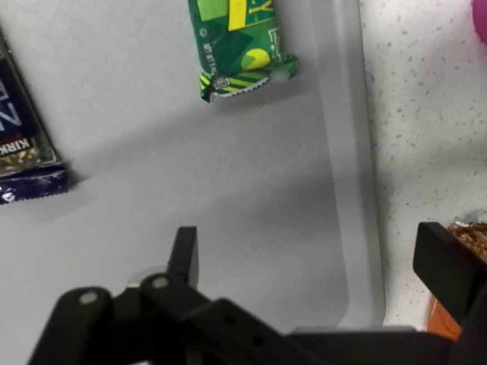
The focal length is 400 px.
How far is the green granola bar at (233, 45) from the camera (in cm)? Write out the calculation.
Actual size ≈ 3.9 cm
Opposite edges: (198, 51), (279, 39)
Size in pixels = √((279 − 198)² + (51 − 39)²) = 82 px
Depth = focal length × actual size ÷ size in pixels = 400 × 3.9 ÷ 82 = 19.0 cm
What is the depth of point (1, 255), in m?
0.255
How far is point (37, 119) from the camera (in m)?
0.218
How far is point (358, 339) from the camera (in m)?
0.092
